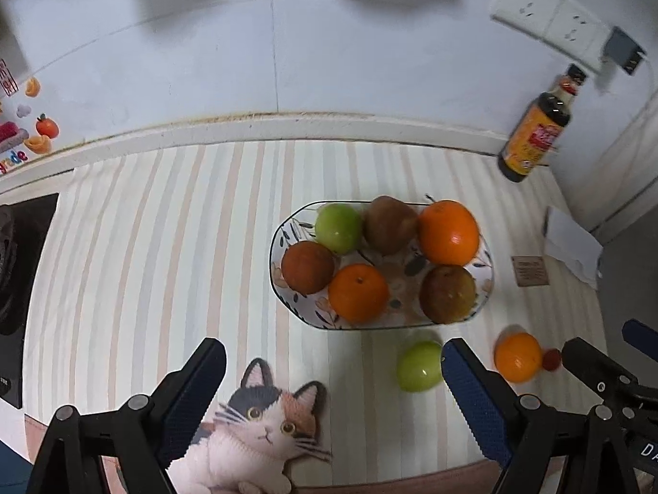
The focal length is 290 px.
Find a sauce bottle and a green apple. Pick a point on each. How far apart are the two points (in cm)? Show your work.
Sauce bottle: at (546, 114), depth ≈ 30.6 cm
Green apple: at (339, 225), depth ≈ 30.7 cm
Offset in the image plane ≈ 35.1 cm
Depth offset = 30.7 − 30.6 = 0.1 cm
Straight-line distance = √(offset in the image plane² + depth offset²) = √(35.1² + 0.1²) = 35.1 cm
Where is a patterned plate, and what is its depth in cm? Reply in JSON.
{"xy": [405, 268], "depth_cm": 34.9}
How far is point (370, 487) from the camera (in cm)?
24.9
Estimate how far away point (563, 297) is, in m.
0.358
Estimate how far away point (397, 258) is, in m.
0.353
